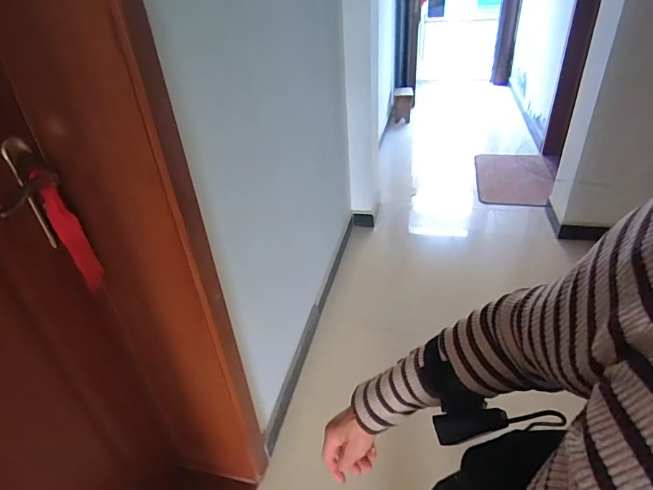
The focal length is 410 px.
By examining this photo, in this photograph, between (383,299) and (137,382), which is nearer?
(137,382)

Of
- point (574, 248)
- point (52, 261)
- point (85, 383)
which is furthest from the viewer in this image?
point (574, 248)

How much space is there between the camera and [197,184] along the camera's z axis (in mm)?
2700

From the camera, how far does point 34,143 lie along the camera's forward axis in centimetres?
67.5

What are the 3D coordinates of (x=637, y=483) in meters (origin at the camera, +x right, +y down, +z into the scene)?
(0.124, 0.095, 0.165)

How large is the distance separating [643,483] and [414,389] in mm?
286

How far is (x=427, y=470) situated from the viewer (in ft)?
3.709

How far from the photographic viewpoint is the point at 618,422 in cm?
18.0

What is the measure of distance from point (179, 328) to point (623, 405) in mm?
816

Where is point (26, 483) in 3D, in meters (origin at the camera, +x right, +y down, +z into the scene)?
(-0.530, 0.424, 0.729)

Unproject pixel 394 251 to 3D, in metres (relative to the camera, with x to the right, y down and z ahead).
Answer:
(0.359, 0.038, 2.192)

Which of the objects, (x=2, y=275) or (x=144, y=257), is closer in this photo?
(x=2, y=275)

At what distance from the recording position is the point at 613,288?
204 millimetres

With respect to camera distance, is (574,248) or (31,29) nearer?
(31,29)

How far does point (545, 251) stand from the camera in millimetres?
2008

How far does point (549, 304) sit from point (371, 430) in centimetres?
28.6

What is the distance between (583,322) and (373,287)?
6.229ft

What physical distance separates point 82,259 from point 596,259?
80.0 cm

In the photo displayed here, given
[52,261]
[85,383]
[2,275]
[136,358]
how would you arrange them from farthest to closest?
[136,358]
[85,383]
[52,261]
[2,275]

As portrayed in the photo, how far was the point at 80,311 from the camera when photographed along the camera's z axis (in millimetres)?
811

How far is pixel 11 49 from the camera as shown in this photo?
1.914 ft

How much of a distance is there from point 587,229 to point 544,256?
0.230 meters

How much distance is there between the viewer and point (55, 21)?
1.803 ft
